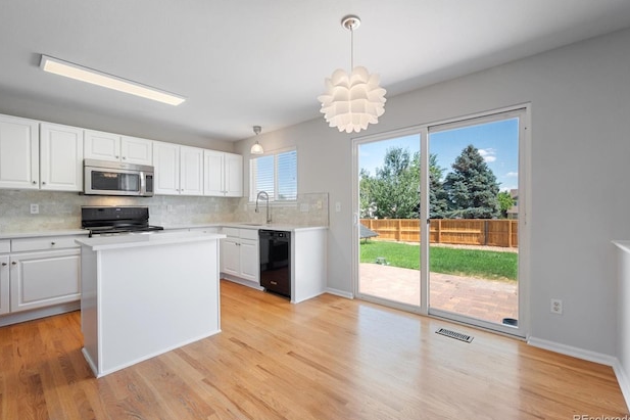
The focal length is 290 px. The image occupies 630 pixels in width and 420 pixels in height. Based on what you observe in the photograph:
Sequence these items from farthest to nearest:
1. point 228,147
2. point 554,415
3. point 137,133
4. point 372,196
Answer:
point 228,147, point 137,133, point 372,196, point 554,415

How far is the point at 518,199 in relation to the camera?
259cm

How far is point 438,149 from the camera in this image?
3.07 m

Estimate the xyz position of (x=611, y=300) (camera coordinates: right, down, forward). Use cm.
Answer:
(216, 66, 214)

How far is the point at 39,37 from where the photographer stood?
210cm

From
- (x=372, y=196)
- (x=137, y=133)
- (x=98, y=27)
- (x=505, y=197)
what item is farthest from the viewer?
(x=137, y=133)

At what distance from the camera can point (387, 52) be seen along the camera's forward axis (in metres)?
2.37

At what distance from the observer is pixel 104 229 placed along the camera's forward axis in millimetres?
3558

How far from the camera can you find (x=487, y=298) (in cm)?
284

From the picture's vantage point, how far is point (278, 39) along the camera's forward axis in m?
2.18

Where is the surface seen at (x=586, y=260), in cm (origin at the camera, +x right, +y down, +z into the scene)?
(206, 38, 223)

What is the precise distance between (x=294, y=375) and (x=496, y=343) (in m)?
1.74

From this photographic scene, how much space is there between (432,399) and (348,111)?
1810 mm

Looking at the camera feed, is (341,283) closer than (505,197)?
No

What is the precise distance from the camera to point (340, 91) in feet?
5.70

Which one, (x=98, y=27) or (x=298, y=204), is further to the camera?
(x=298, y=204)

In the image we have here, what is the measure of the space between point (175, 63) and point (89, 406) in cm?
256

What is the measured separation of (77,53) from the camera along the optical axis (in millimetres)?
2317

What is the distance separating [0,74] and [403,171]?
408cm

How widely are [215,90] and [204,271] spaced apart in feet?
6.29

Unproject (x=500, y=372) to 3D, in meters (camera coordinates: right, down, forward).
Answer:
(1.30, 1.14, 2.04)

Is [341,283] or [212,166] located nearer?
[341,283]

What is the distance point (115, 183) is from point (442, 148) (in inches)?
157
